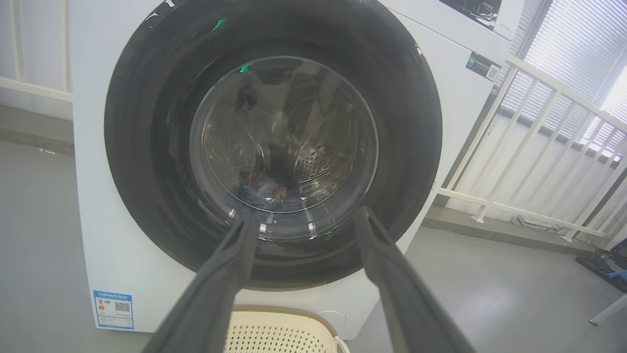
Checking: how far is the surface at (x=307, y=201) from my camera right now?
I'd say 17.9 in.
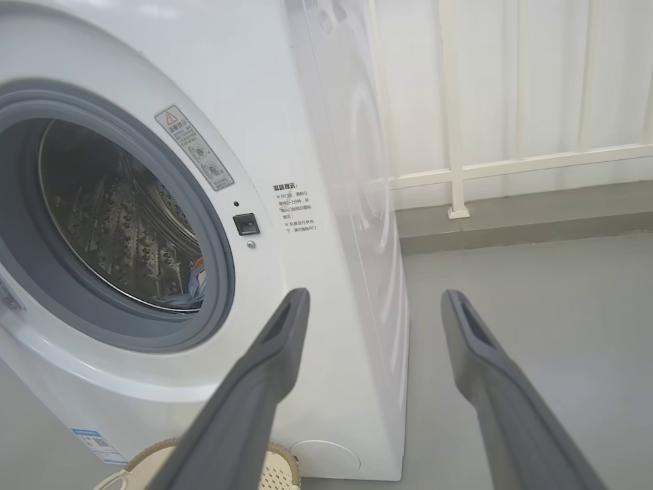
Checking: how far is the low grey kerb at (x=597, y=218) from my camera right now?
I'd say 36.9 in.
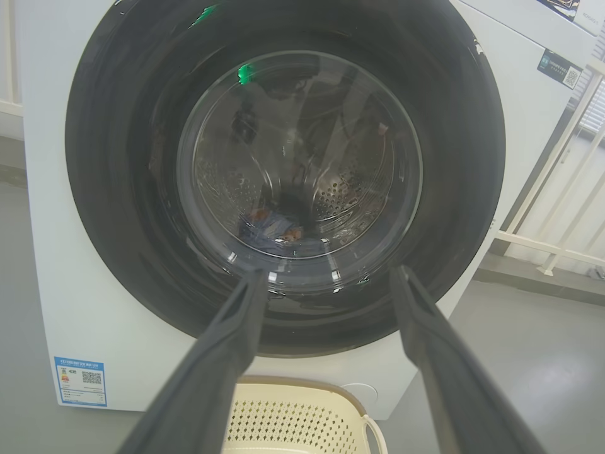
Checking: how far is the surface at (x=456, y=56) from my camera right now?
I'd say 11.7 in.
